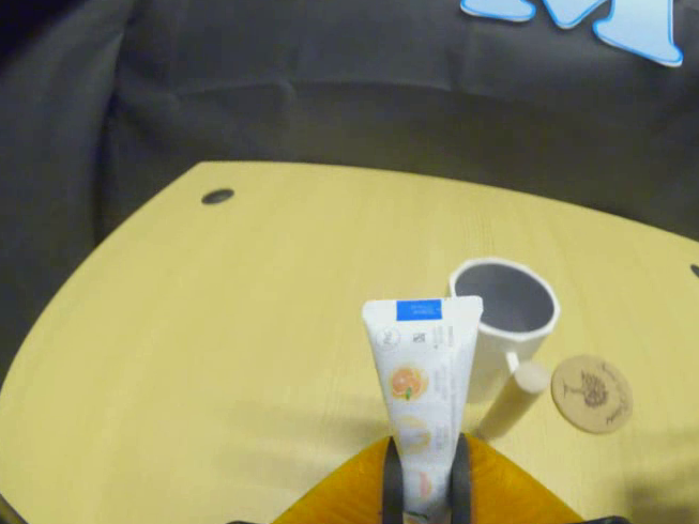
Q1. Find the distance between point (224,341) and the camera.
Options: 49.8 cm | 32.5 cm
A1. 32.5 cm

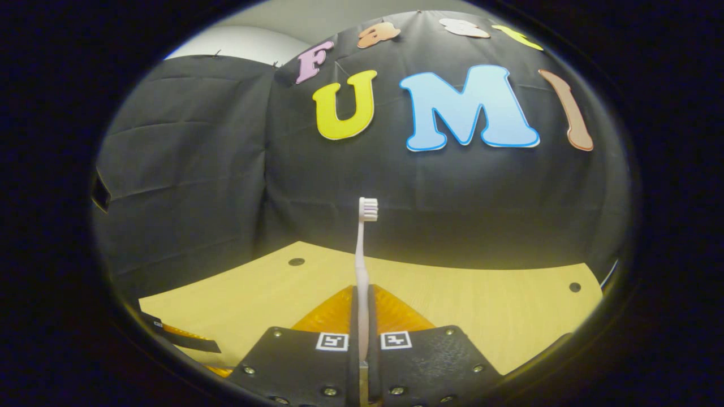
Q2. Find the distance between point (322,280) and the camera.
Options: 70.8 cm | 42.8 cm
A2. 42.8 cm

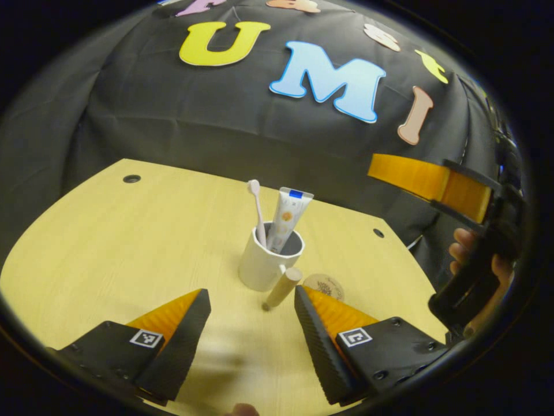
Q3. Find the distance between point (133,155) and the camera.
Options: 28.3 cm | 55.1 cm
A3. 55.1 cm

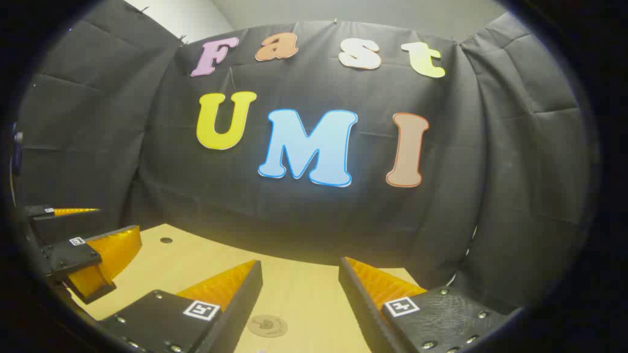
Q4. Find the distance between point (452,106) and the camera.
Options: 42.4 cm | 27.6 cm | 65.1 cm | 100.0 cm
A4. 65.1 cm

